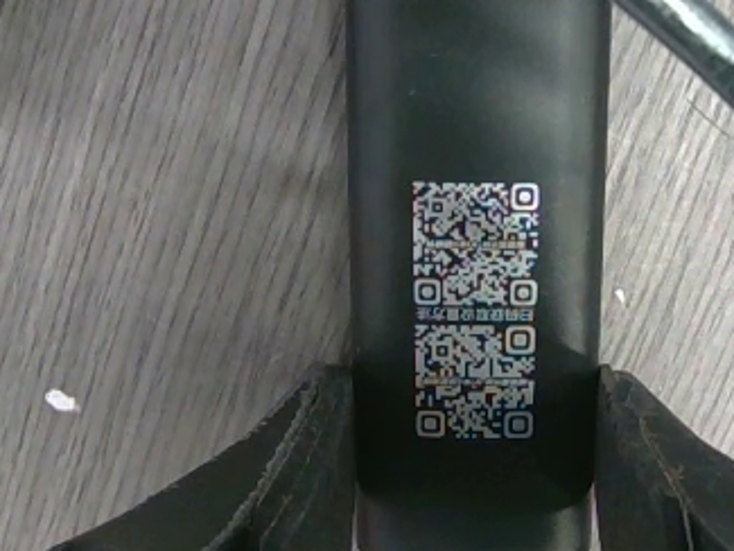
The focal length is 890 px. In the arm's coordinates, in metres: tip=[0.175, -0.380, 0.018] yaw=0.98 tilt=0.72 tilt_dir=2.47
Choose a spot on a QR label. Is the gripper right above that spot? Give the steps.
QR label: at (477, 229)
Where the gripper would land: (476, 386)
Gap right in the picture: about -0.001 m
Gap up in the picture: about 0.028 m
Picture right, in the arm's axes = (cos(yaw), sin(yaw)) = (cos(0.98), sin(0.98)) = (0.557, 0.830)
Picture up, in the arm's axes = (-sin(yaw), cos(yaw)) = (-0.830, 0.557)
Move = gap right * picture right + gap up * picture up = -0.001 * (0.557, 0.830) + 0.028 * (-0.830, 0.557) = (-0.024, 0.015) m
Goal = tip + move = (0.175, -0.380) + (-0.024, 0.015) = (0.151, -0.365) m
Length of the move = sqrt((-0.024)^2 + 0.015^2) = 0.028 m
Lined up (within 0.02 m)? 0.028 >= 0.02, so no
